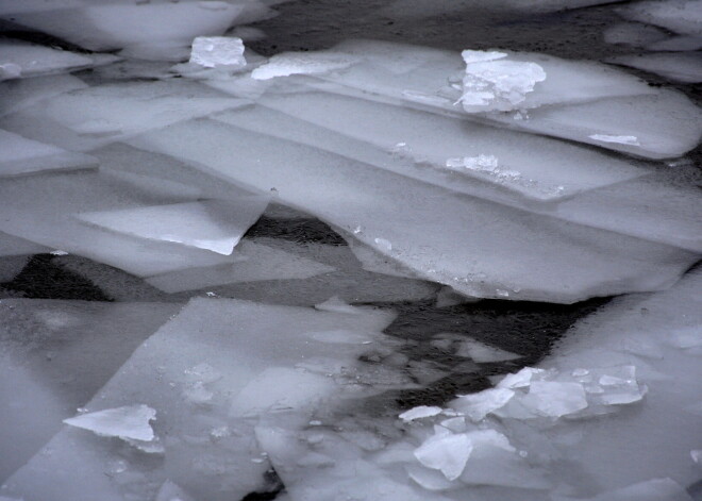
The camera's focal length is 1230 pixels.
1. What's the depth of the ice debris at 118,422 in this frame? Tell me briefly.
Looks like 2.55 m.
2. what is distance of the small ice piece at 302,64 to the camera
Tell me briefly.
Approximately 4.04 m.
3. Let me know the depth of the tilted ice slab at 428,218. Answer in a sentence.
The depth is 3.19 m.
